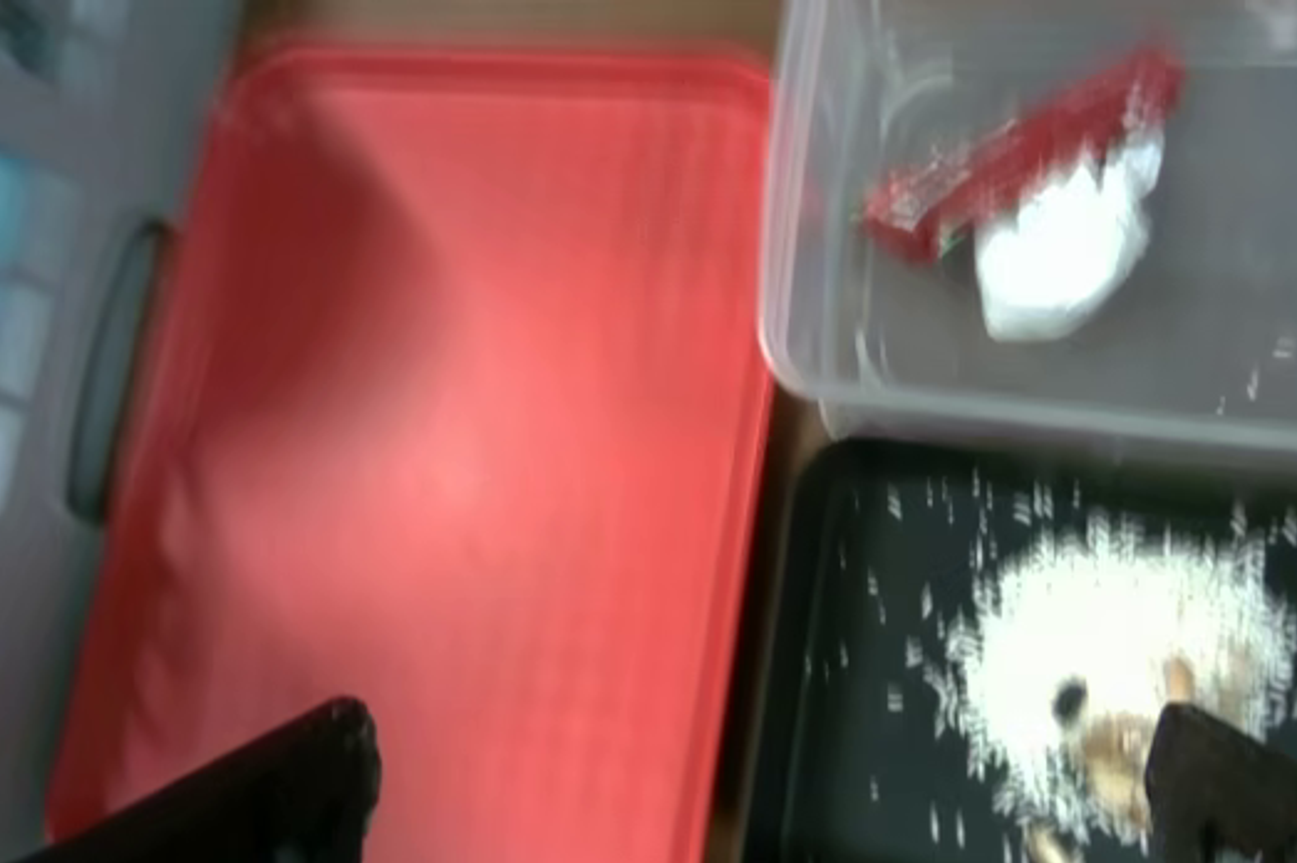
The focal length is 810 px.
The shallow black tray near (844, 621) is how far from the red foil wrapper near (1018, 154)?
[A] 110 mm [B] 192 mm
B
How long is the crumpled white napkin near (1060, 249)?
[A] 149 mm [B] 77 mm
B
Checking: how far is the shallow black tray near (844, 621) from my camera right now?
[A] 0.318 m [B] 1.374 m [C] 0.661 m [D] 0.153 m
A
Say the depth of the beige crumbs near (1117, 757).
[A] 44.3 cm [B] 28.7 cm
B
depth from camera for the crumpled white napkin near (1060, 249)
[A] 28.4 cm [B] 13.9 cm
A
